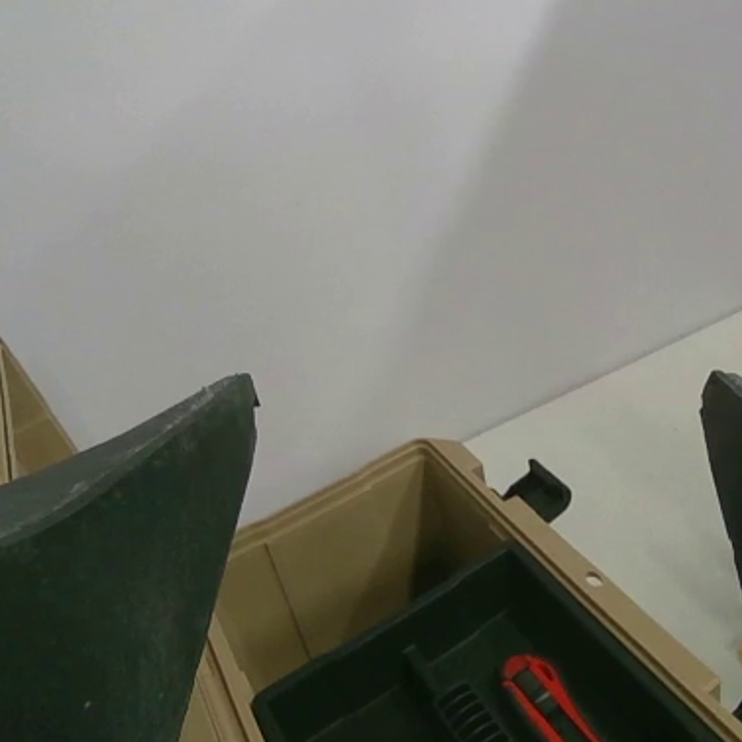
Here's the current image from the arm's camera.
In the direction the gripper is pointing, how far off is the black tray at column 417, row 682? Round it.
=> 0.05 m.
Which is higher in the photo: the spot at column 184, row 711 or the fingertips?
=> The fingertips.
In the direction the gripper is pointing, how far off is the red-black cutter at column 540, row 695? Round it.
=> 0.03 m.
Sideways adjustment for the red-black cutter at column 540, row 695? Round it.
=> 0.04 m right.
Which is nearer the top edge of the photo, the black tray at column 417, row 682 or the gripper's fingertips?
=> The gripper's fingertips.
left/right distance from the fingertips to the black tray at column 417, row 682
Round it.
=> 0.05 m left.
